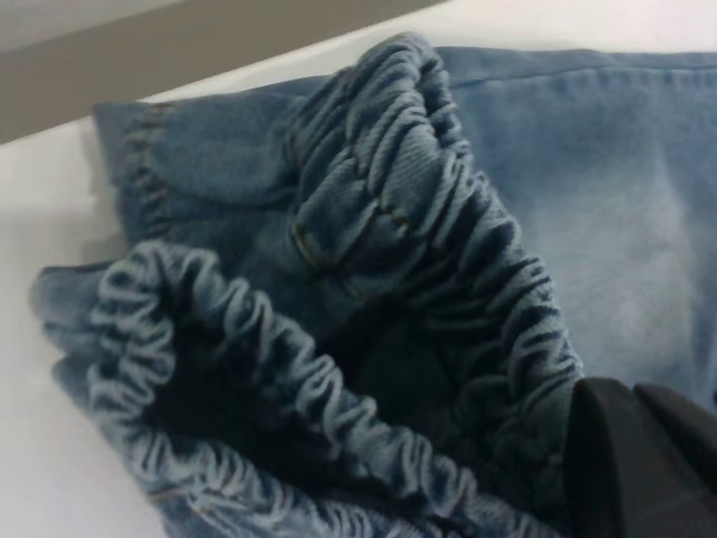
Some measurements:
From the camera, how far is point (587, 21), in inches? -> Point (587, 21) sits about 15.2 inches away.
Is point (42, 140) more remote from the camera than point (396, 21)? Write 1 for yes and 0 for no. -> 0
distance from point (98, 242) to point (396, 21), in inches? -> That's roughly 6.9 inches.
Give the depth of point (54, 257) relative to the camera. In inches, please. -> The camera is 10.0 inches from point (54, 257).
